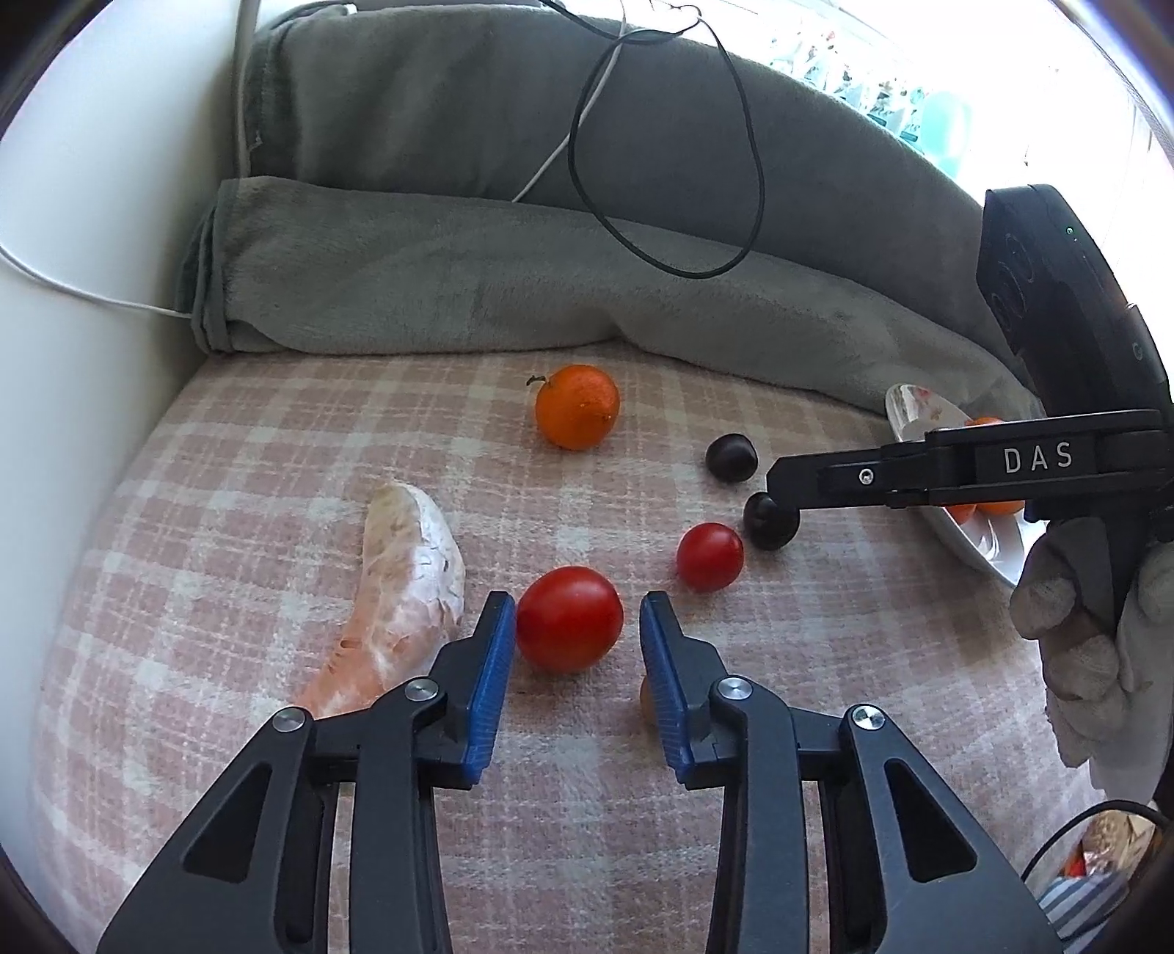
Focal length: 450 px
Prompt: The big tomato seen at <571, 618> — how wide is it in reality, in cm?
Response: I'd estimate 3.4 centimeters.

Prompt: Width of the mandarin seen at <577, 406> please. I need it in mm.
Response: Maybe 37 millimeters.

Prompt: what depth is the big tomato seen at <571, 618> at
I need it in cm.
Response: It's about 12.0 centimeters away.

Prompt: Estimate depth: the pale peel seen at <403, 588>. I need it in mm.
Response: Estimated at 116 millimeters.

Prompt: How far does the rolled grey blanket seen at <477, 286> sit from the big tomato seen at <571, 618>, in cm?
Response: It comes to 17.3 centimeters.

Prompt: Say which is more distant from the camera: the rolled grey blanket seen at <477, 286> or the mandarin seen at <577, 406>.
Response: Looks like the rolled grey blanket.

